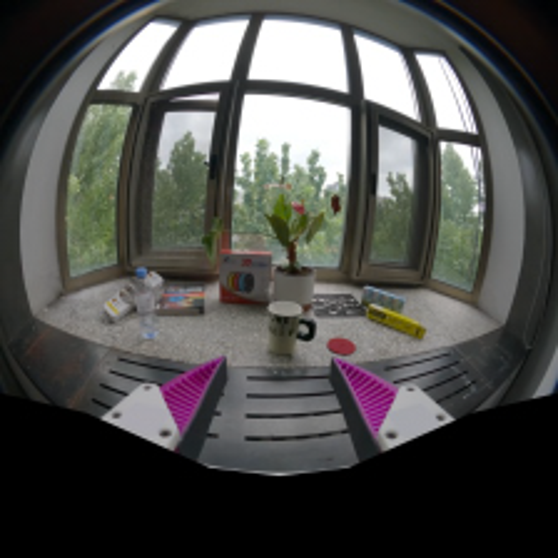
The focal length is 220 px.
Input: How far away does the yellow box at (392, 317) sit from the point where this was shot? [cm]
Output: The range from the camera to the yellow box at (392, 317) is 74.4 cm.
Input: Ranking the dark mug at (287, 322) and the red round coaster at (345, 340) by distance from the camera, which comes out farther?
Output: Of the dark mug at (287, 322) and the red round coaster at (345, 340), the more remote from the camera is the red round coaster.
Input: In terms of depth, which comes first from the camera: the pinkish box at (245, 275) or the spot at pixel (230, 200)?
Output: When the pinkish box at (245, 275) and the spot at pixel (230, 200) are compared by distance to the camera, the closer is the pinkish box at (245, 275).
